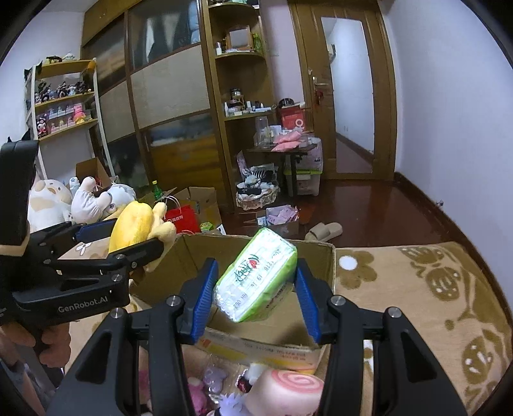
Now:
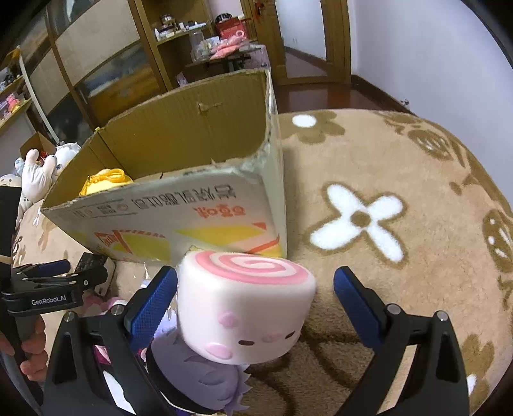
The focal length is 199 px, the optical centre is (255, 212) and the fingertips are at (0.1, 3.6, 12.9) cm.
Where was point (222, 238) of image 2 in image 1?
[284, 364]
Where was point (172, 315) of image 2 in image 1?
[236, 396]
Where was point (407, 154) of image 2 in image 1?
[419, 299]
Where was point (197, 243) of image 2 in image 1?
[267, 362]
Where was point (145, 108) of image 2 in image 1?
[231, 238]
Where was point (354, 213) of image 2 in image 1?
[364, 349]
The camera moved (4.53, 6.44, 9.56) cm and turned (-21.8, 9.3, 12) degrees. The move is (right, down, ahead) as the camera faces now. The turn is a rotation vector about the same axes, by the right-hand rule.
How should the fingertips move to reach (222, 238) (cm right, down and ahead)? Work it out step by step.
In image 1: (284, 364)
Lens distortion: too large to triangulate
Estimated depth: about 11.6 cm
Right of the camera = (x - centre x) * depth / focal length = (222 - 255) * 11.6 / 199 = -1.9 cm
Down from the camera = (y - centre y) * depth / focal length = (238 - 212) * 11.6 / 199 = 1.5 cm
From the fingertips = (right, down, depth) - fingertips = (-1.9, 1.5, 11.6) - (0.1, 3.6, 12.9) = (-2.0, -2.1, -1.3) cm
Would closing now pinch that exact spot? no
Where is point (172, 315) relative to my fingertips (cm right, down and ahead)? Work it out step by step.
In image 1: (236, 396)
Lens distortion: too large to triangulate
Estimated depth: about 11.6 cm
Right of the camera: about -5.8 cm
Down from the camera: about 7.2 cm
From the fingertips = (right, down, depth) - fingertips = (-5.8, 7.2, 11.6) - (0.1, 3.6, 12.9) = (-5.9, 3.6, -1.3) cm
Would closing now pinch that exact spot? no
